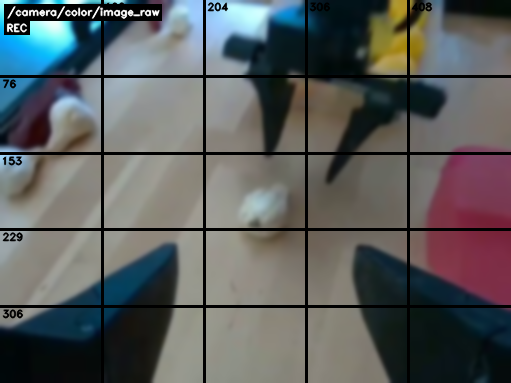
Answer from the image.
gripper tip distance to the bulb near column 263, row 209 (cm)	18.6
